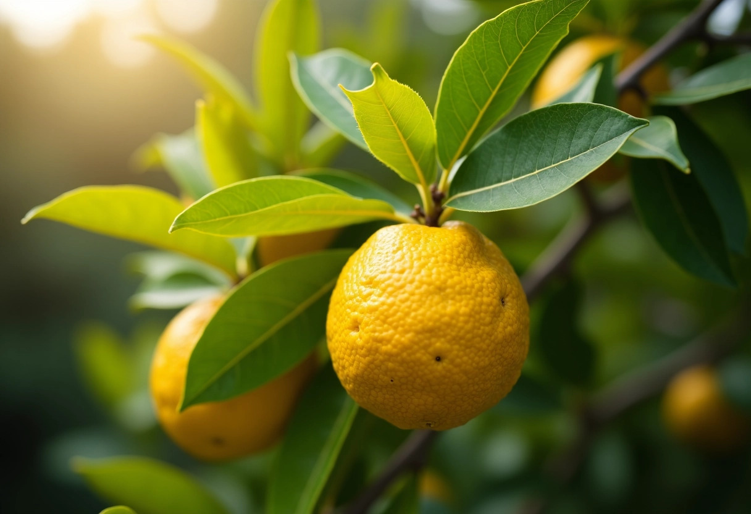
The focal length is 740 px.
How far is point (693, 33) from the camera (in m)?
0.349
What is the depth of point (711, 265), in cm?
30.5
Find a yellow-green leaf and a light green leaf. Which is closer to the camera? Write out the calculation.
Yellow-green leaf: at (135, 220), depth: about 31.7 cm
Light green leaf: at (278, 207), depth: about 24.8 cm
Compare the depths: 24.8 < 31.7
Answer: light green leaf
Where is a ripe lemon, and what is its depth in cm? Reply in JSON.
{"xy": [428, 325], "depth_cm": 23.5}
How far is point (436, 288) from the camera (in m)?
0.238
